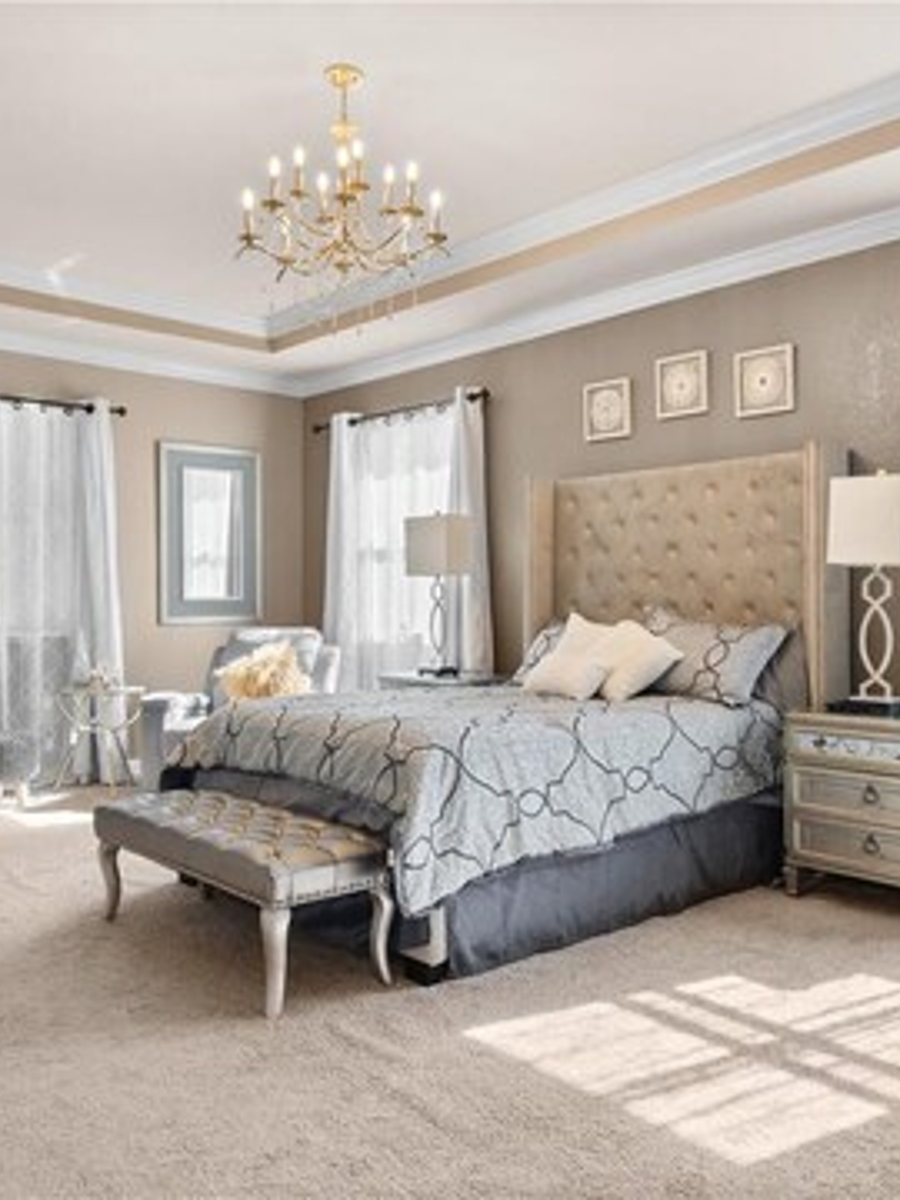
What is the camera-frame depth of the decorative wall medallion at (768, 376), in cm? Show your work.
Opposite edges: (764, 346), (764, 416)
Physical span across the view: about 30.1 cm
Span in the image = 416 - 346 = 70 px
Focal length: about 1130 px
Depth = focal length * physical span / span in the image = 1130 * 30.1 / 70 = 485.9 cm
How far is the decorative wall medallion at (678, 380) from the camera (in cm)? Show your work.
Opposite edges: (682, 352), (682, 418)
Physical span across the view: about 30.5 cm
Span in the image = 418 - 352 = 66 px
Depth = focal length * physical span / span in the image = 1130 * 30.5 / 66 = 522.2 cm
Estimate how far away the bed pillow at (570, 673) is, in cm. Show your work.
Opposite edges: (530, 669), (605, 680)
Physical span across the view: about 30.4 cm
Span in the image = sqrt((605 - 530)^2 + (680 - 669)^2) = 76 px
Depth = focal length * physical span / span in the image = 1130 * 30.4 / 76 = 452.0 cm
